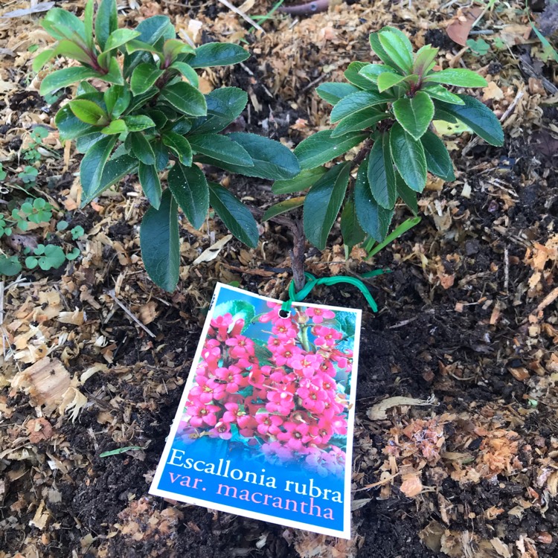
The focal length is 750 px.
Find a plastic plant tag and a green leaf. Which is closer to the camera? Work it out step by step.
Plastic plant tag: at (268, 415), depth ≈ 39.1 cm
Green leaf: at (161, 242), depth ≈ 35.3 cm
Depths: 35.3 < 39.1
Closer: green leaf
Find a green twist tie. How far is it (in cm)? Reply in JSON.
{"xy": [329, 282], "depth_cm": 42.8}
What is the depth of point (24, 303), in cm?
43.8
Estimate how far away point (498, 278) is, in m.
0.431
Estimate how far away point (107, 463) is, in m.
0.385
